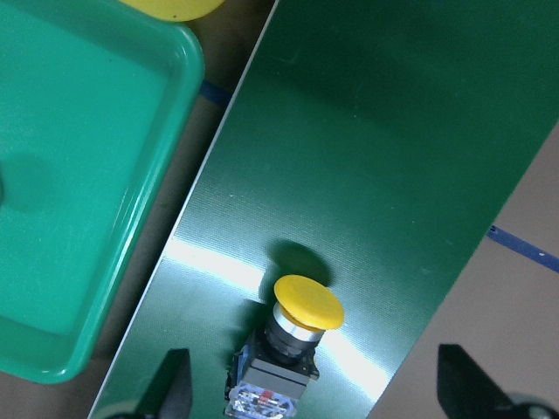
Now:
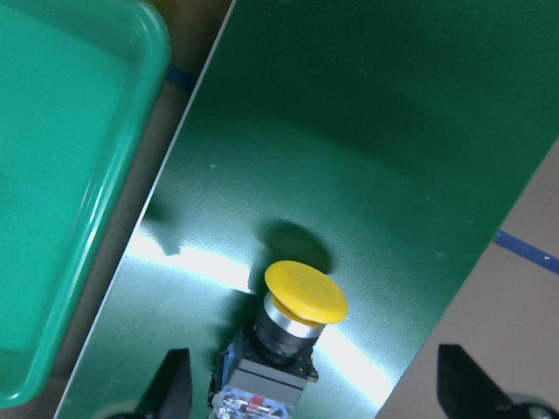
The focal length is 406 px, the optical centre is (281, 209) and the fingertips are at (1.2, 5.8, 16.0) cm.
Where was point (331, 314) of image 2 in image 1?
[330, 322]
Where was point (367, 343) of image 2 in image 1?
[364, 346]
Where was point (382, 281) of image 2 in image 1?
[375, 293]
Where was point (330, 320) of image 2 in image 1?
[329, 327]
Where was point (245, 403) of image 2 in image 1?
[257, 397]
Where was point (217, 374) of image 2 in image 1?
[233, 372]
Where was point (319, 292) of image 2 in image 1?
[319, 303]
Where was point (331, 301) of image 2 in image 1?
[330, 311]
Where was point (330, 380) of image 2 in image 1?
[331, 377]
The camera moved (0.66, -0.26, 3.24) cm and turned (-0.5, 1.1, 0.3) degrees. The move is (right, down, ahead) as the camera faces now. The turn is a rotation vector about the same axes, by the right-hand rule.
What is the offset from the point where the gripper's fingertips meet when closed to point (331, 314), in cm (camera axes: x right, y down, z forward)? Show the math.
Match in image 1: (330, 322)
Lens distortion: small
Without the rotation = (330, 322) rotated by (0.5, -1.1, -0.3) degrees = (323, 318)
Parallax in x = 323 - 331 = -8 px, too small to triangulate
Estimated depth ≈ 16.1 cm
Right of the camera = (x - centre x) * depth / focal length = (331 - 281) * 16.1 / 406 = 2.0 cm
Down from the camera = (y - centre y) * depth / focal length = (314 - 209) * 16.1 / 406 = 4.2 cm
Offset = (right, down, depth) - fingertips = (2.0, 4.2, 16.1) - (1.2, 5.8, 16.0) = (0.8, -1.6, 0.1) cm
Between the fingers? maybe
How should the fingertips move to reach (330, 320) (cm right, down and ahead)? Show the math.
Match in image 1: (329, 327)
Lens distortion: small
Without the rotation = (329, 327) rotated by (0.5, -1.1, -0.3) degrees = (322, 323)
Parallax in x = 322 - 330 = -8 px, too small to triangulate
Estimated depth ≈ 16.2 cm
Right of the camera = (x - centre x) * depth / focal length = (330 - 281) * 16.2 / 406 = 2.0 cm
Down from the camera = (y - centre y) * depth / focal length = (320 - 209) * 16.2 / 406 = 4.4 cm
Offset = (right, down, depth) - fingertips = (2.0, 4.4, 16.2) - (1.2, 5.8, 16.0) = (0.8, -1.4, 0.2) cm
Between the fingers? maybe
